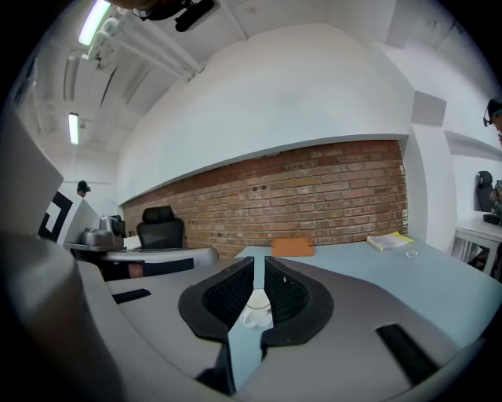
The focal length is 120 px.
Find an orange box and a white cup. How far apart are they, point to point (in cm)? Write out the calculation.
Orange box: pixel (292, 246), depth ≈ 63.3 cm
White cup: pixel (256, 308), depth ≈ 22.6 cm
Difference in the image plane ≈ 20.5 cm
Depth difference = 63.3 − 22.6 = 40.7 cm
Straight-line distance = √(difference in the image plane² + depth difference²) = √(20.5² + 40.7²) = 45.6 cm
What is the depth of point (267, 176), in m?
0.837
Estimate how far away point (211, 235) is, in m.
1.046
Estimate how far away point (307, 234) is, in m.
0.744
